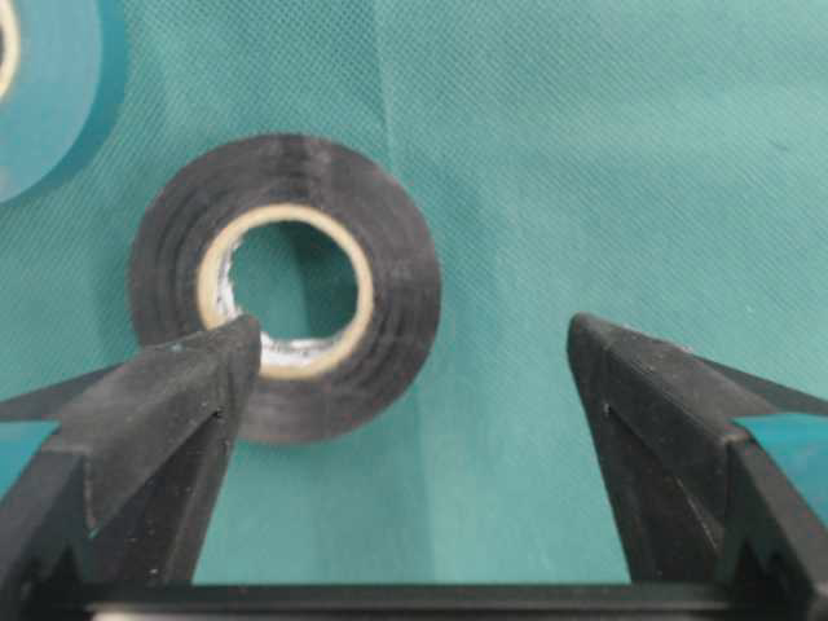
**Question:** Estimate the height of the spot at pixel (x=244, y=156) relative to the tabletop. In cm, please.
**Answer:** 1.6 centimetres

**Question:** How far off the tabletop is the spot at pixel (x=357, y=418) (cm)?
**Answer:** 1.7 centimetres

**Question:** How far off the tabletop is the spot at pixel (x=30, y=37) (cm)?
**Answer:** 1.7 centimetres

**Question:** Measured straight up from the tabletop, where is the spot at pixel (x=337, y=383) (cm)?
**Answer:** 1.7 centimetres

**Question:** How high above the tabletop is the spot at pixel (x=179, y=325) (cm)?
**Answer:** 1.6 centimetres

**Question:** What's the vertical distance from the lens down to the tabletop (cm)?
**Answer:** 19.6 centimetres

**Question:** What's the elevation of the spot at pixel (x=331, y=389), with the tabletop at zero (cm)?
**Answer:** 1.7 centimetres

